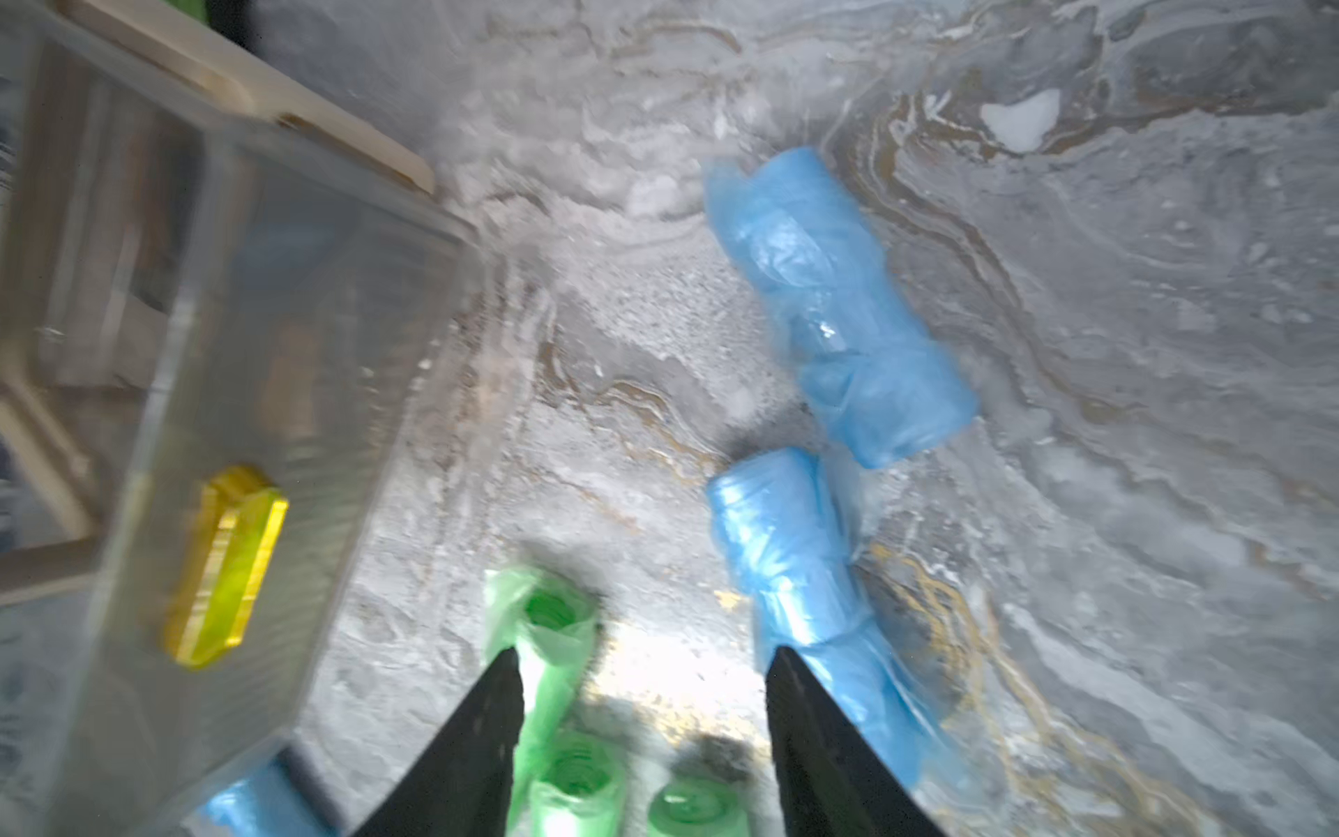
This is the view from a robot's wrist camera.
[request] what length is the blue roll located at 890,399
[reply] 9.5 cm.
[request] Depth to the blue roll located at 890,399, please.
[reply] 13.9 cm.
